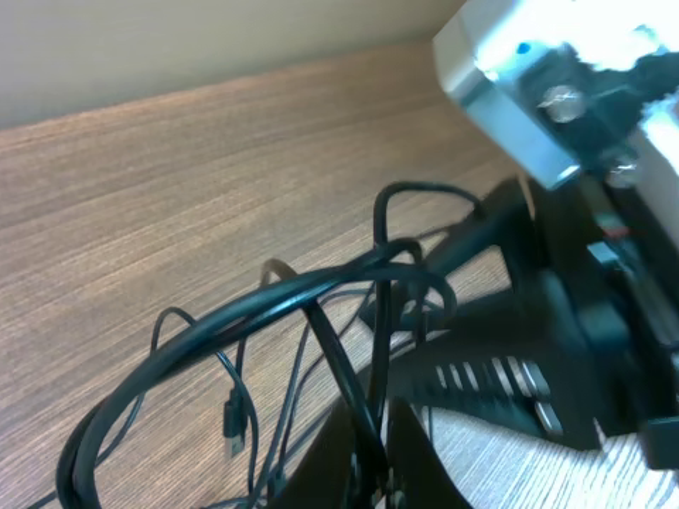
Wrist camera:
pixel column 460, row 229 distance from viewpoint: 6.2 inches
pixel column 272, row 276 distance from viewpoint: 16.2 inches
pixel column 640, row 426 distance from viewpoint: 4.6 inches
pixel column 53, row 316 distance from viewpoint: 13.2 inches
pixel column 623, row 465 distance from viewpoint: 16.6 inches
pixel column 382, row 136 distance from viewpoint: 22.9 inches
